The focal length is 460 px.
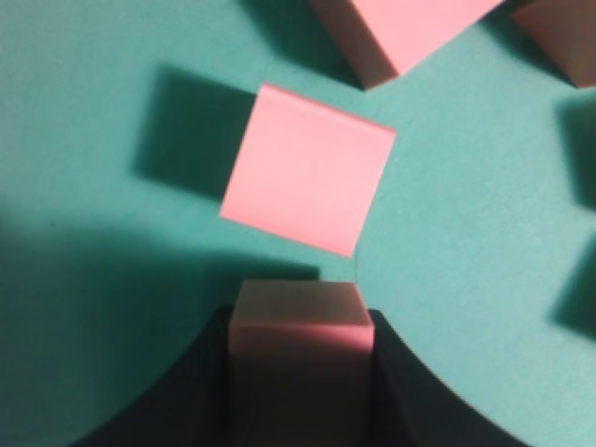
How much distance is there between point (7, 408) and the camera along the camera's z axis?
13.0 centimetres

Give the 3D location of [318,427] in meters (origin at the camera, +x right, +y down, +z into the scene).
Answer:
(0.004, 0.046, 0.096)

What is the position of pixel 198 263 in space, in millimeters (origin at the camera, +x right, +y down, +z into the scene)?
(-29, 16, 130)

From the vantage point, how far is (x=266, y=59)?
0.409 ft

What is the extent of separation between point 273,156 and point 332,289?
0.039 meters

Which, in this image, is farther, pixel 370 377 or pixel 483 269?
pixel 483 269

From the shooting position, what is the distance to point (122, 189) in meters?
0.126

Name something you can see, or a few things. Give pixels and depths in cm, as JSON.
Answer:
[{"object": "held cube", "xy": [300, 303], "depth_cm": 10.4}]

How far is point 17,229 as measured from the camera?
125mm

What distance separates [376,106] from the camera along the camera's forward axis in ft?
0.428

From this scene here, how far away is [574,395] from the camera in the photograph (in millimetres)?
147

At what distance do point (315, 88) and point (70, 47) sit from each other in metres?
0.066

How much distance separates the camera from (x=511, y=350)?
5.69 inches

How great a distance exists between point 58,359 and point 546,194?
0.489 feet

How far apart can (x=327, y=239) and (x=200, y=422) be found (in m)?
0.044

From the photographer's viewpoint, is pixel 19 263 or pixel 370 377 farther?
pixel 19 263

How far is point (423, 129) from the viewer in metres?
0.132
